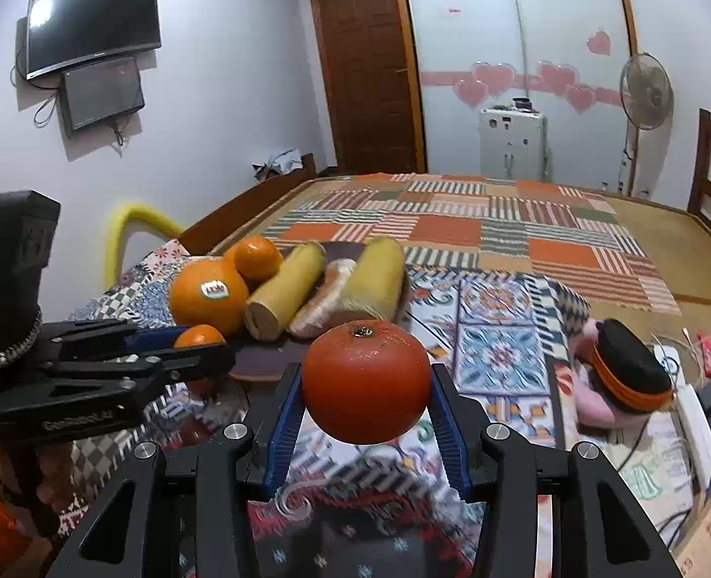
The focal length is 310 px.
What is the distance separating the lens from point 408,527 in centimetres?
12.1

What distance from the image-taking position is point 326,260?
0.319 m

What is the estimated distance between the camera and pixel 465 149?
185.6 cm

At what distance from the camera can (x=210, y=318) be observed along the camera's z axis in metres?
0.211

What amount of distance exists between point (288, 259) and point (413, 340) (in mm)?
192

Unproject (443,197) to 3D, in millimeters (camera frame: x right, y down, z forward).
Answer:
(300, -315, 1012)

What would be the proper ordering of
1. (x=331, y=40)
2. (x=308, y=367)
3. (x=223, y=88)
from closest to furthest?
1. (x=308, y=367)
2. (x=223, y=88)
3. (x=331, y=40)

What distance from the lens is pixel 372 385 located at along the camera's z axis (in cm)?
9.8

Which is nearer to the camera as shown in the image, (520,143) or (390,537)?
(390,537)

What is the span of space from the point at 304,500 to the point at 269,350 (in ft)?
0.390

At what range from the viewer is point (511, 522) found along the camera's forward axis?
0.044m

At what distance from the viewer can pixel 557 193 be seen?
0.970 metres

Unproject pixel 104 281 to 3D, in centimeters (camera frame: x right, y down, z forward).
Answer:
(-109.3, -4.1, 104.2)

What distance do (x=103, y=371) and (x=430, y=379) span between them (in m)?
0.137

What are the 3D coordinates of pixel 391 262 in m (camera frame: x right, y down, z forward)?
(0.026, -0.020, 0.230)

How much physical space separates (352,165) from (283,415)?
300.0 centimetres

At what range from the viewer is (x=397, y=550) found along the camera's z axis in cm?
11.0

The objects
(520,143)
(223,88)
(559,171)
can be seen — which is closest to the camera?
(520,143)

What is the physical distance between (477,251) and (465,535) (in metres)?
0.656

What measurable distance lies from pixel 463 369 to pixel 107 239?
1.451 metres

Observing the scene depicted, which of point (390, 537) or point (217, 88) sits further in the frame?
point (217, 88)

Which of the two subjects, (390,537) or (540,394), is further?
(540,394)

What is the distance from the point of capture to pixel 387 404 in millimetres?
97
